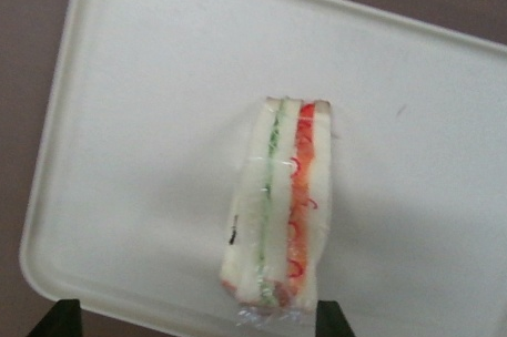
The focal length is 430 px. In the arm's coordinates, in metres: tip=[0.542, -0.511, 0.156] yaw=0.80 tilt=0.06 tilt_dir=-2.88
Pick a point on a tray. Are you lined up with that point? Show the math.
Tray: pixel (132, 67)
Where the gripper would land: (228, 214)
Error right in the picture ≈ -0.067 m
Error up in the picture ≈ 0.108 m
Picture right, in the arm's axes = (cos(yaw), sin(yaw)) = (cos(0.80), sin(0.80)) = (0.697, 0.717)
Picture up, in the arm's axes = (-sin(yaw), cos(yaw)) = (-0.717, 0.697)
Move = error right · picture right + error up · picture up = -0.067 · (0.697, 0.717) + 0.108 · (-0.717, 0.697) = (-0.124, 0.027) m
Target = tip + move = (0.542, -0.511) + (-0.124, 0.027) = (0.418, -0.484) m
Distance to move = √((-0.124)² + 0.027²) = 0.127 m
Lined up (within 0.02 m)? 0.127 ≥ 0.02, so no
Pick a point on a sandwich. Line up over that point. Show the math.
Sandwich: pixel (277, 214)
Where the gripper would land: (228, 214)
Error right in the picture ≈ 0.034 m
Error up in the picture ≈ 0.011 m
Picture right, in the arm's axes = (cos(yaw), sin(yaw)) = (cos(0.80), sin(0.80)) = (0.697, 0.717)
Picture up, in the arm's axes = (-sin(yaw), cos(yaw)) = (-0.717, 0.697)
Move = error right · picture right + error up · picture up = 0.034 · (0.697, 0.717) + 0.011 · (-0.717, 0.697) = (0.016, 0.032) m
Target = tip + move = (0.542, -0.511) + (0.016, 0.032) = (0.558, -0.479) m
Distance to move = √(0.016² + 0.032²) = 0.036 m
Lined up to begin with (within 0.02 m)? 0.036 ≥ 0.02, so no
